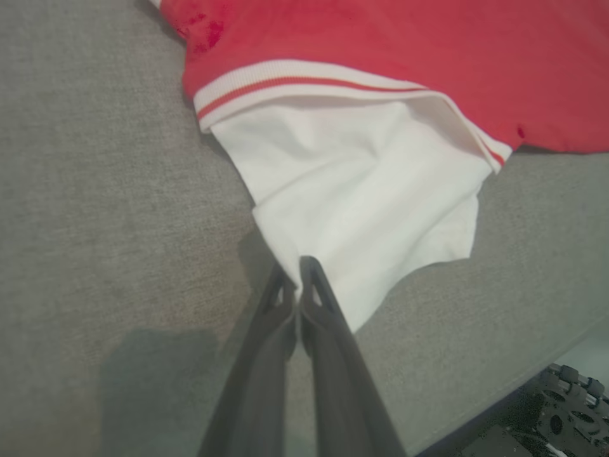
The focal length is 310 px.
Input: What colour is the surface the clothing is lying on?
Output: The surface under the clothing is grey.
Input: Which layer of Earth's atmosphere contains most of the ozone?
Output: The stratosphere
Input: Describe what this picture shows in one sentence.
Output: A dark two-fingered gripper is at the white fabric of a red and white garment lying on a grey surface.
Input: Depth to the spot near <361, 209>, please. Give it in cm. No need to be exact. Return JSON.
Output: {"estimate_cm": 13}
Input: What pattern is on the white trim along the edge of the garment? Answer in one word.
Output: Stripe
